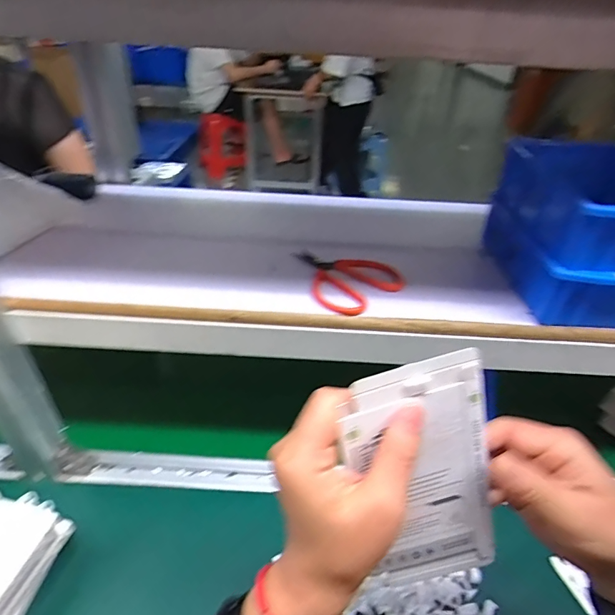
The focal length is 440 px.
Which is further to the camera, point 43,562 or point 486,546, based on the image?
point 43,562

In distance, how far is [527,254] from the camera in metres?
0.441

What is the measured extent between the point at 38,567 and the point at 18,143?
2.916ft

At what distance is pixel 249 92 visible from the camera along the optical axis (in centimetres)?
263.4

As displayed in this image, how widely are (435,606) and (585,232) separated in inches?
14.39

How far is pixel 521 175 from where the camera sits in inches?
18.94

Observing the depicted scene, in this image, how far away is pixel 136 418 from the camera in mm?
750

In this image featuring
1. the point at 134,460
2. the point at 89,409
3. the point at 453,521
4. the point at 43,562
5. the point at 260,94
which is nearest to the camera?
the point at 453,521

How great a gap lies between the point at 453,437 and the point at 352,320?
0.562 ft

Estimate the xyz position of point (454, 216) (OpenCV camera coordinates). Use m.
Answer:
(0.209, -0.130, 0.623)

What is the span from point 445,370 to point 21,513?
40.6 centimetres

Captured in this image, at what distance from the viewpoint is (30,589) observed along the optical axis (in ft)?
1.302

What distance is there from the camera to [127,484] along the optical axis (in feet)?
1.667

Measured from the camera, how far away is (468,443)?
268 mm

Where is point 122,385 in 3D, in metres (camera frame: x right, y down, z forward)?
(-0.312, 0.132, 0.739)

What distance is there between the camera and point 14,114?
953 mm

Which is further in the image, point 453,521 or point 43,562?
point 43,562

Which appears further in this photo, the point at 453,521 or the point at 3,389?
the point at 3,389

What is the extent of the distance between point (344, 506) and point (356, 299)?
0.240 meters

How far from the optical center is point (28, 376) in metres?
0.448

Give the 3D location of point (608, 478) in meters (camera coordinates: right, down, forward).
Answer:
(0.181, 0.103, 0.264)

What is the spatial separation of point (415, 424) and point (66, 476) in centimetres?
44.7

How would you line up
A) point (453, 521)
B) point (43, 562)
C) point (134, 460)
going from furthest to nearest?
point (134, 460) > point (43, 562) > point (453, 521)
